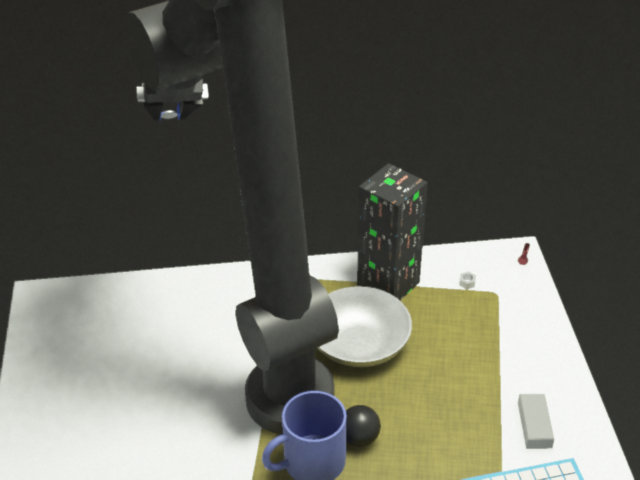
Say which is nearer to the lens: the nut at (x=467, y=277) or the ball at (x=362, y=425).
the ball
Distance from the nut at (x=467, y=277) to the box at (x=391, y=231)? No need to be exact.
0.2 m
Can you measure the spot at (x=589, y=352) to the bowl at (x=367, y=327)? No need to be exact.
1.1 m
Camera distance of the box at (x=391, y=231)? No need to be exact.
1.5 m
What is the depth value of the bowl at (x=367, y=327)? No need to be exact.
1.6 m
Estimate the camera's range to the spot at (x=614, y=414). No need to be exact.
2.4 m
Is the distance from the camera to the spot at (x=157, y=11) greater than the distance to the spot at (x=198, y=466)? (Y/N)
N
